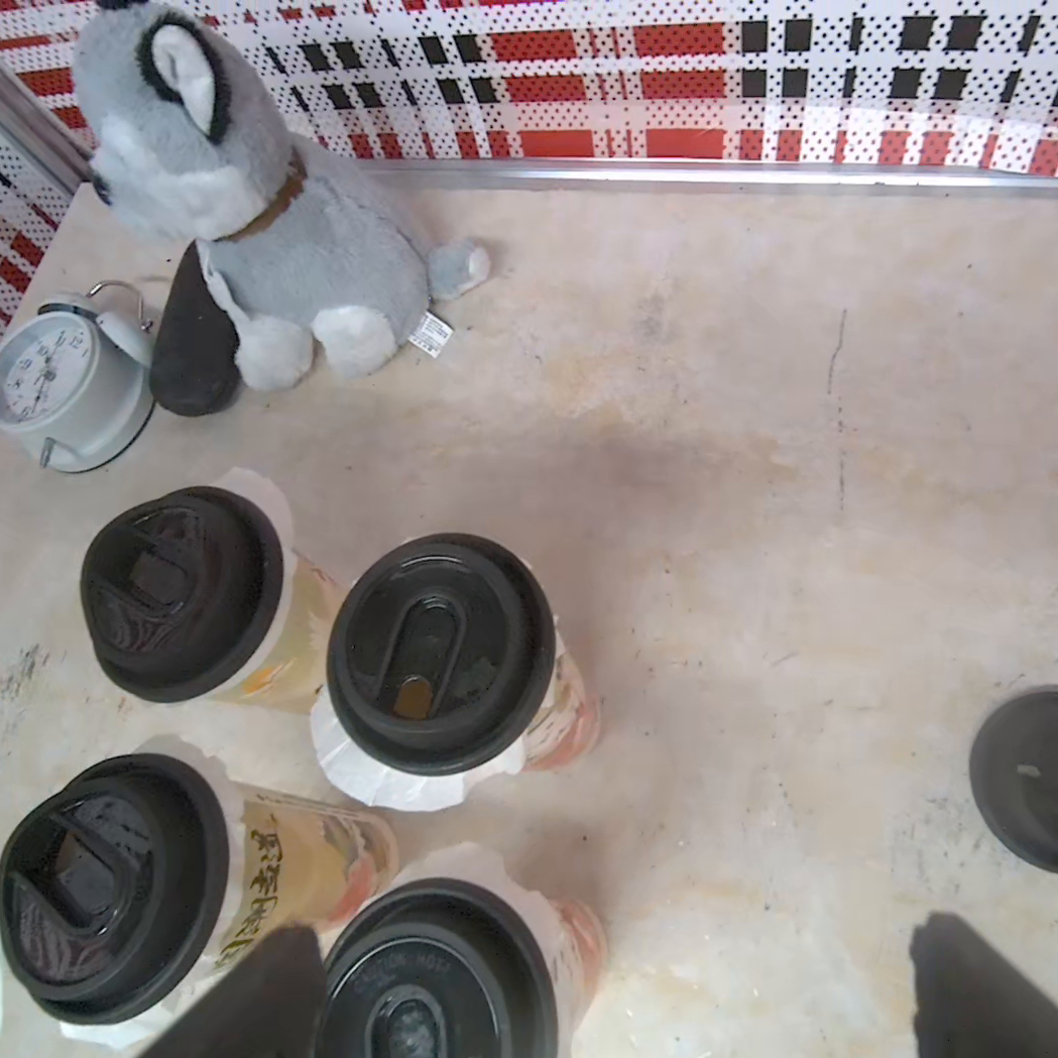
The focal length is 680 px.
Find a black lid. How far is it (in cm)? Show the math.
Location: (443, 632)
Opposite edges: (343, 605), (540, 703)
Apparent size = sqrt((540 - 343)**2 + (703 - 605)**2) = 220 px
True size ~ 8.3 cm
Distance from the camera = focal length * true size / apparent size = 680 * 8.3 / 220 = 25.7 cm
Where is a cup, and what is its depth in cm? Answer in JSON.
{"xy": [463, 968], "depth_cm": 22.0}
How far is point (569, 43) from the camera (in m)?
0.523
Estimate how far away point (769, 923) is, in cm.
37.5
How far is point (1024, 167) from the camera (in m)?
0.516
